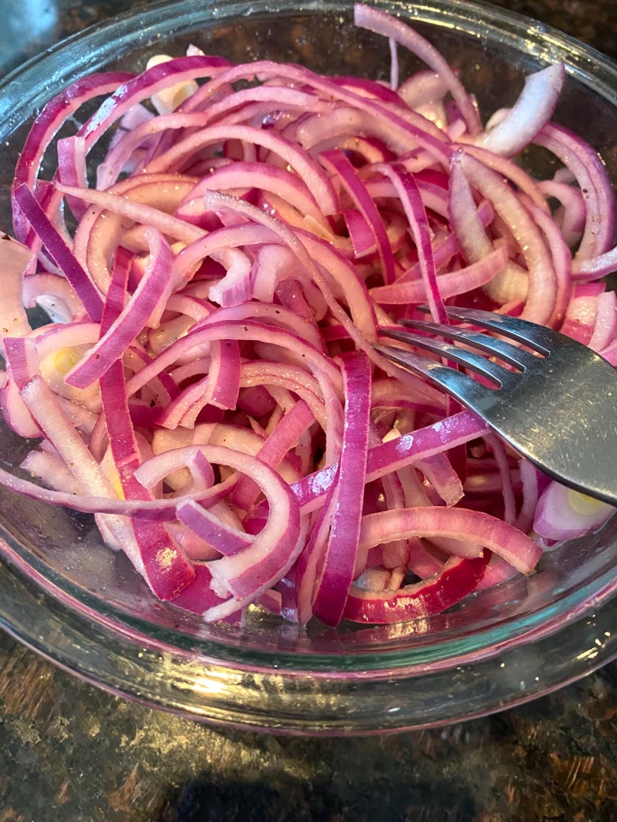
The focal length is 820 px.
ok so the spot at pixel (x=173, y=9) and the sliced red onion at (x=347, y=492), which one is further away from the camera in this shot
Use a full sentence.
Checking the spot at pixel (x=173, y=9) against the sliced red onion at (x=347, y=492), the farther from the camera turns out to be the spot at pixel (x=173, y=9).

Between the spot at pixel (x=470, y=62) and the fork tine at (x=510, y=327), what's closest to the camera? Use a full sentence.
Of the spot at pixel (x=470, y=62) and the fork tine at (x=510, y=327), the camera is closer to the fork tine at (x=510, y=327).

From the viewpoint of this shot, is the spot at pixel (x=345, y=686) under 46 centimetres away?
yep

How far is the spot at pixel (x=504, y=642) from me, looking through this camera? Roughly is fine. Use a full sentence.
The image puts the spot at pixel (x=504, y=642) at a depth of 19 centimetres.

